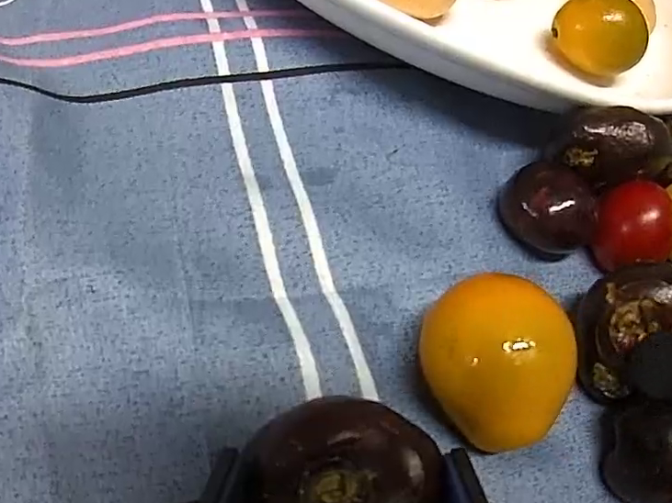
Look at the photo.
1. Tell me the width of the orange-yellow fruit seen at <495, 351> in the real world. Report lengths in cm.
Measured across, the orange-yellow fruit seen at <495, 351> comes to 3.7 centimetres.
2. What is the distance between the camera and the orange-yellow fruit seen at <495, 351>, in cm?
Seen from the camera, the orange-yellow fruit seen at <495, 351> lies at a depth of 12.4 centimetres.
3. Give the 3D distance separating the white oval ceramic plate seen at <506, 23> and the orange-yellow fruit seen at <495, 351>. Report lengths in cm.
Straight-line distance, the white oval ceramic plate seen at <506, 23> to the orange-yellow fruit seen at <495, 351>: 16.5 centimetres.
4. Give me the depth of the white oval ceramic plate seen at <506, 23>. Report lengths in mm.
The camera is separated from the white oval ceramic plate seen at <506, 23> by 213 millimetres.
